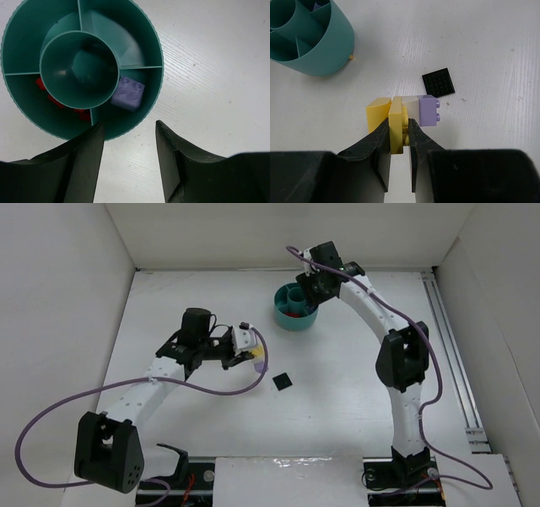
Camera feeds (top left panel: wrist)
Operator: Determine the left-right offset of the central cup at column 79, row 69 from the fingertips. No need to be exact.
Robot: Left: 7 centimeters
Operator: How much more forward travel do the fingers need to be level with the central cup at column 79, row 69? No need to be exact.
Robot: 9 centimeters
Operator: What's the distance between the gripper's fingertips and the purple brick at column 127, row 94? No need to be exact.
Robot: 6 centimeters
